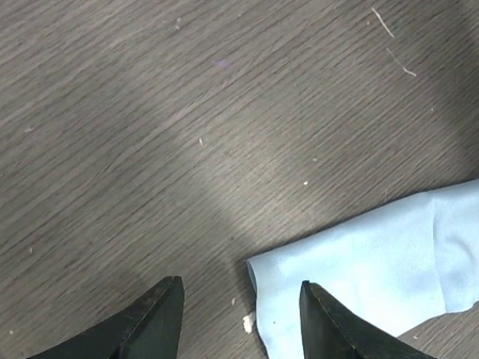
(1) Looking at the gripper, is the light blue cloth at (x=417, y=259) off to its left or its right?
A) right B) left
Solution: A
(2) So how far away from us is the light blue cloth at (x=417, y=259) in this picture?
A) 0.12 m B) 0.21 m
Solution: B
